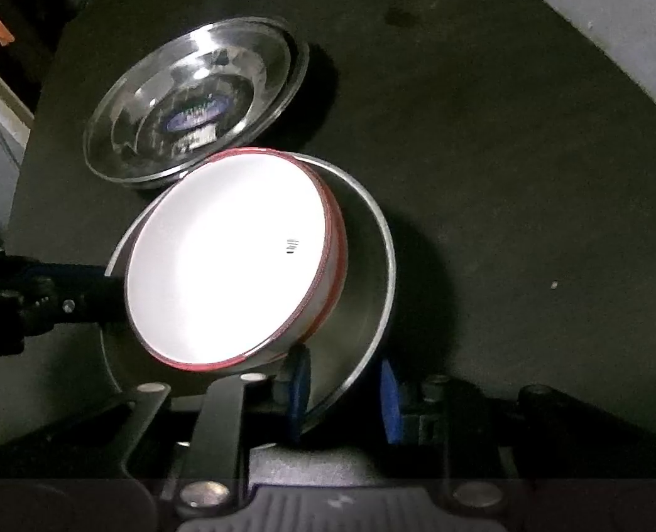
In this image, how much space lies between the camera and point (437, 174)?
243 millimetres

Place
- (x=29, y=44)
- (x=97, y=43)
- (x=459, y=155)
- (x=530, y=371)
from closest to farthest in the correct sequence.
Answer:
(x=530, y=371) → (x=459, y=155) → (x=97, y=43) → (x=29, y=44)

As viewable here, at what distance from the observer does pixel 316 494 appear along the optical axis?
0.183 ft

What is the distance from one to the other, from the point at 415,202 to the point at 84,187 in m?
0.25

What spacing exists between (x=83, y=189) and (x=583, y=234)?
34.2 centimetres

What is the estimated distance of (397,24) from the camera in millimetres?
317

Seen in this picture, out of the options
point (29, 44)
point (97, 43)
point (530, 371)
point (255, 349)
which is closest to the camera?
point (255, 349)

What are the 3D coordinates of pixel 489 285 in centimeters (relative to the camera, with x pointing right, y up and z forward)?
(7.5, -0.9, 20.7)

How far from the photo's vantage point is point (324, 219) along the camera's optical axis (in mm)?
150

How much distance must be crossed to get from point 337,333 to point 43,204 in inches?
12.23

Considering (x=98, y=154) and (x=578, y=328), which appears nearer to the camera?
(x=578, y=328)

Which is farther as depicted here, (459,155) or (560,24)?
(560,24)

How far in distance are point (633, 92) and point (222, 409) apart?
29.4cm

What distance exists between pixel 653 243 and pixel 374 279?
15.0cm

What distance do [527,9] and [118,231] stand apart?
341 millimetres

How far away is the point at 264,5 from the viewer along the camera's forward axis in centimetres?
38.3

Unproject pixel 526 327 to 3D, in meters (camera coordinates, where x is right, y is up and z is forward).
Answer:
(0.088, -0.028, 0.193)

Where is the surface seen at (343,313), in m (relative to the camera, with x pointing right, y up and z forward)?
(0.005, -0.016, 0.156)

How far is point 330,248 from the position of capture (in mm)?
147

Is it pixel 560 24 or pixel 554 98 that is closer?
pixel 554 98

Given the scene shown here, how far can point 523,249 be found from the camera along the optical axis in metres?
0.21

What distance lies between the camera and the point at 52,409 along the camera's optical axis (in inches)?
9.36

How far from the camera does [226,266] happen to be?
0.16m
